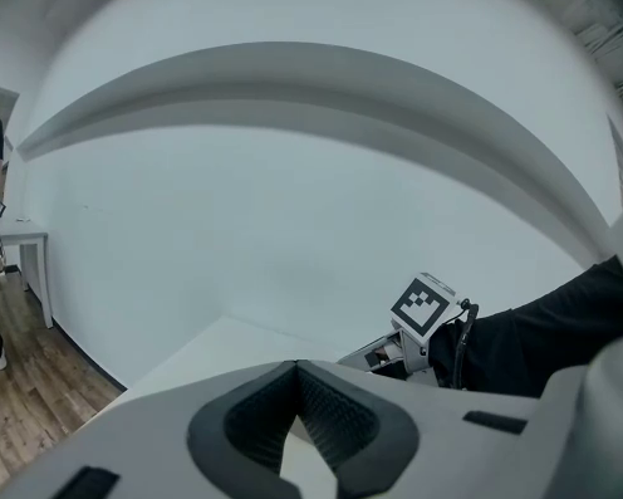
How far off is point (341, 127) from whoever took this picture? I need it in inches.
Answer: 18.5 inches
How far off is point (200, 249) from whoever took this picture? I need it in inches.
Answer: 20.2 inches
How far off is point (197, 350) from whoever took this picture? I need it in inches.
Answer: 12.9 inches
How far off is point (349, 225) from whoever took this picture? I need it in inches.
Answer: 18.9 inches
